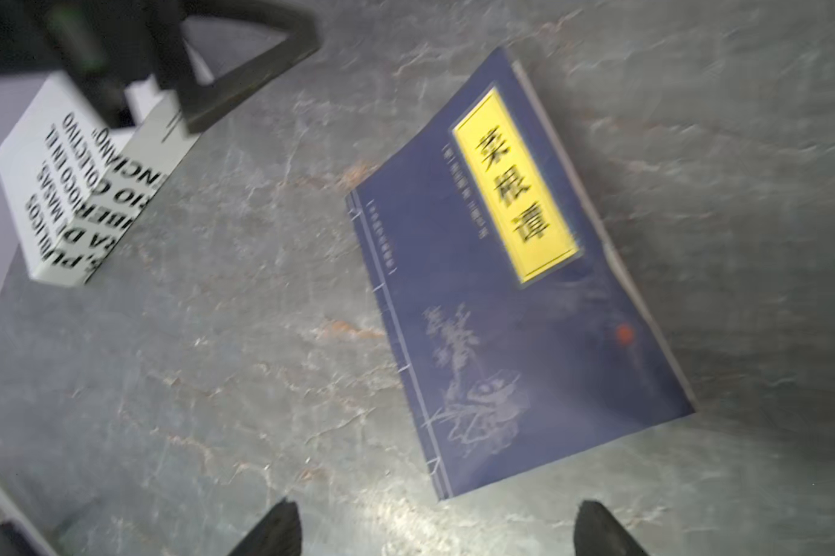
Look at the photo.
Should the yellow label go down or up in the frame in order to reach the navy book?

down

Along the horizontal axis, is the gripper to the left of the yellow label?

Yes.

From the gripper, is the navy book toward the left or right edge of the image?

right

